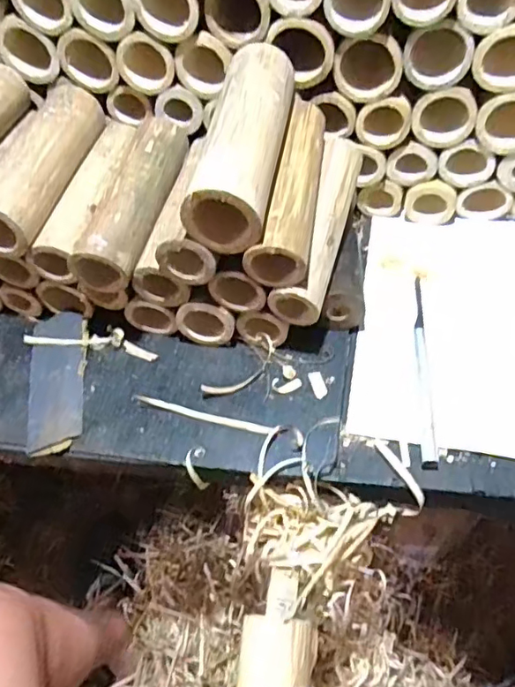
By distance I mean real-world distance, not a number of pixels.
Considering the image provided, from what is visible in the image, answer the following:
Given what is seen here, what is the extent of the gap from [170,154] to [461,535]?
0.721 meters

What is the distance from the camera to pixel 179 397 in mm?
478

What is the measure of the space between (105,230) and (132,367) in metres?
0.128

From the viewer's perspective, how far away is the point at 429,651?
0.758 meters

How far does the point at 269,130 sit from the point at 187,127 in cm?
15.1

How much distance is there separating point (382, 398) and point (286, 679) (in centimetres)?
22.2

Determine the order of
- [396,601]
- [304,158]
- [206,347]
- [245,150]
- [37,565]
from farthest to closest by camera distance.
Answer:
[37,565] → [396,601] → [206,347] → [304,158] → [245,150]

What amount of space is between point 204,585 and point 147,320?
0.417 m

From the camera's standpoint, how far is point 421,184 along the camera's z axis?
565 mm

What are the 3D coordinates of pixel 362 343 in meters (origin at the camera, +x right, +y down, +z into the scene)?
(0.097, 0.000, 0.507)

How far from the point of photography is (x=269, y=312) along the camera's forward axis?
0.466 metres

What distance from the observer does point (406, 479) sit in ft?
1.366

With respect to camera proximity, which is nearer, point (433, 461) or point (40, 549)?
point (433, 461)

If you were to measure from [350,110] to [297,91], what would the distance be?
0.054 meters

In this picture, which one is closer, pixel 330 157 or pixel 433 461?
pixel 433 461

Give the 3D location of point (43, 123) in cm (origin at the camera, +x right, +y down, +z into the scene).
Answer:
(-19.2, -19.8, 49.4)

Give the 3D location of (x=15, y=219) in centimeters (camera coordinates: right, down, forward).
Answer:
(-19.3, -9.9, 43.7)

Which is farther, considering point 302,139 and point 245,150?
point 302,139

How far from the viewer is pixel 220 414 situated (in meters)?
0.465

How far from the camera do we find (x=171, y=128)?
52.2 cm

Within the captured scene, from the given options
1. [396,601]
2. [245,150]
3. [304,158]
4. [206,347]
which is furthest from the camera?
[396,601]

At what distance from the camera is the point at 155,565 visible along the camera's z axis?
86.4cm

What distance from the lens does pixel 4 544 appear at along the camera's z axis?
98.1cm
